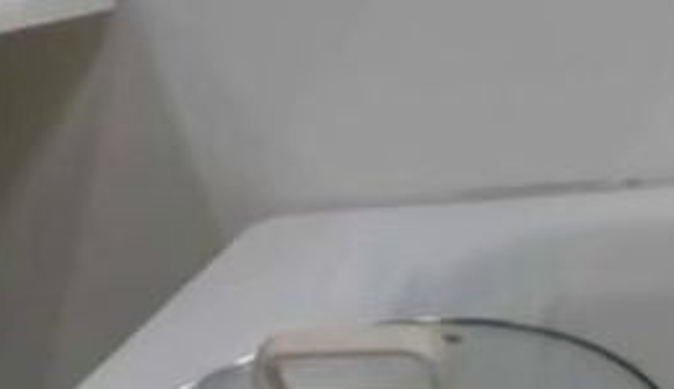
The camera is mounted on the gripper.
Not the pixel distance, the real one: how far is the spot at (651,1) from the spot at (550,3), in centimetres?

approximately 7.6cm

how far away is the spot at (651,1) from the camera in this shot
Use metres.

approximately 0.636m

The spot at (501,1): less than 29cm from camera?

no

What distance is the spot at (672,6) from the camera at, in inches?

approximately 24.9in

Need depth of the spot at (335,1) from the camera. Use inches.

approximately 27.9in

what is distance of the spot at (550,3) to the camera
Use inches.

approximately 25.9in

